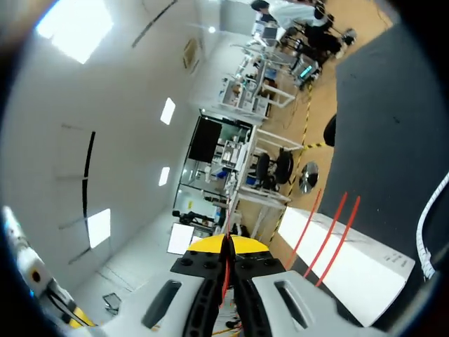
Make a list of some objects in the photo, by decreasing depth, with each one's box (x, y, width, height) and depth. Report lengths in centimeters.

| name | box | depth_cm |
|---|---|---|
| white workbench | [254, 60, 41, 48] | 294.8 |
| black office chair | [255, 148, 39, 44] | 269.7 |
| black monitor | [188, 119, 34, 44] | 204.5 |
| white workbench | [221, 126, 81, 107] | 202.0 |

